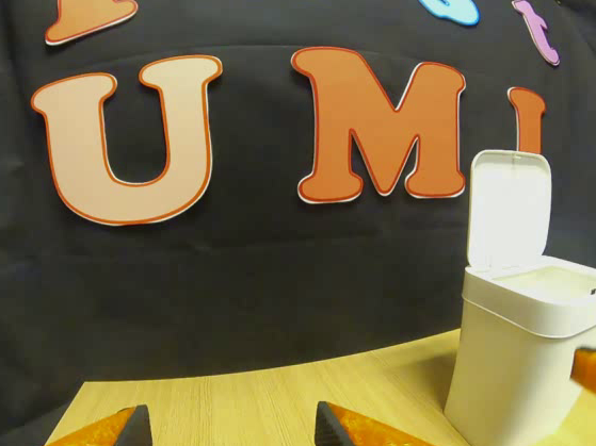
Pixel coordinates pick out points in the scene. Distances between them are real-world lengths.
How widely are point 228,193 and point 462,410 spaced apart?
0.586 metres

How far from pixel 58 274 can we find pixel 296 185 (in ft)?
1.618

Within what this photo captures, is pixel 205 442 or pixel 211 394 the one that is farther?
pixel 211 394

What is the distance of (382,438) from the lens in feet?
0.336

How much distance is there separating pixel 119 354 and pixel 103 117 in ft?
1.785

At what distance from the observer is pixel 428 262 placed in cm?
71.2

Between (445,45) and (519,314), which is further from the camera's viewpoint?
(445,45)

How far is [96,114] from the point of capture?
491 millimetres

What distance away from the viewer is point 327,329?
2.226 ft

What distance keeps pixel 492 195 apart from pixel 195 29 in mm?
594

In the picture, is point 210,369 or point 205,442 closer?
point 205,442

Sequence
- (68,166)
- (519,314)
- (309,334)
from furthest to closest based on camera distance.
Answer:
(309,334) > (68,166) > (519,314)

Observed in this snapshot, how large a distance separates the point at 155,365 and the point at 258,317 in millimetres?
261

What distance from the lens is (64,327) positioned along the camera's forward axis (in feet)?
1.790

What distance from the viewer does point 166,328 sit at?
605 millimetres

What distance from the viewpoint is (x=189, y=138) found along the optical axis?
0.536 m

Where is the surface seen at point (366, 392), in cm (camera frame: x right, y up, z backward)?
(15.3, -37.3, -59.6)

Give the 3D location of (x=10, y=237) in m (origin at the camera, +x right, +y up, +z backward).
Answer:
(-0.549, -0.014, -0.487)

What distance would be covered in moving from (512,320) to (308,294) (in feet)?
1.269

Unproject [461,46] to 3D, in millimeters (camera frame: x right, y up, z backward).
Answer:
(391, 459, -612)

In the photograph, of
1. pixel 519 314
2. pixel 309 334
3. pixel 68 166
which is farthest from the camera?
pixel 309 334

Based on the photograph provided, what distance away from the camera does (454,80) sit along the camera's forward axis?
0.616m

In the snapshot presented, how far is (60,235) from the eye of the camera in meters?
0.522
